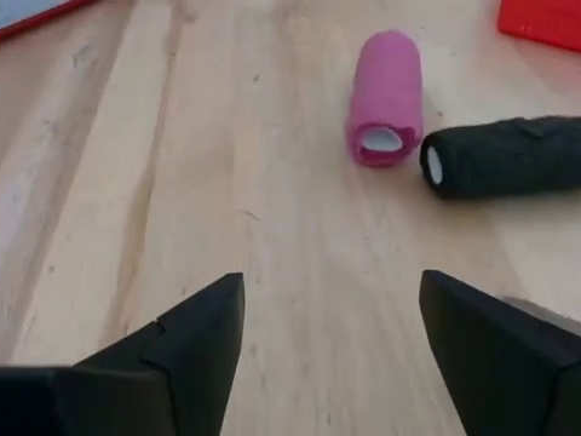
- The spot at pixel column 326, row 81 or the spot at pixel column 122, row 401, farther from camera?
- The spot at pixel column 326, row 81.
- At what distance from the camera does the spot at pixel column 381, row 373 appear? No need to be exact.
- 16 cm.
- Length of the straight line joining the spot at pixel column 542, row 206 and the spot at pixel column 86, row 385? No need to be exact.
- 25 cm.
